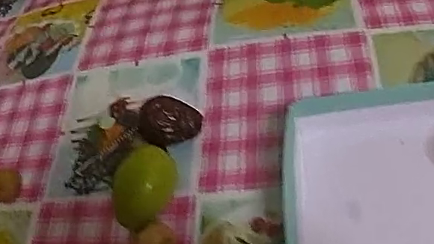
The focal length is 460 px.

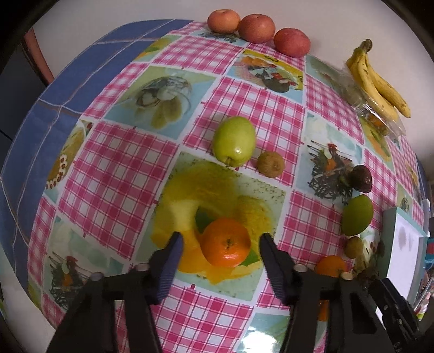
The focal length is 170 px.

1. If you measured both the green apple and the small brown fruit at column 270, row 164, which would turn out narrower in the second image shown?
small brown fruit
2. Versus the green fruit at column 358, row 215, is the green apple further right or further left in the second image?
left
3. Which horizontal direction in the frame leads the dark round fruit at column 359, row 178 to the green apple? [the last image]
left
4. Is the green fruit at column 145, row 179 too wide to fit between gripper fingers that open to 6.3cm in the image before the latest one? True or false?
False.
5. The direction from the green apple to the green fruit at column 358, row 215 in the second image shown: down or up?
down
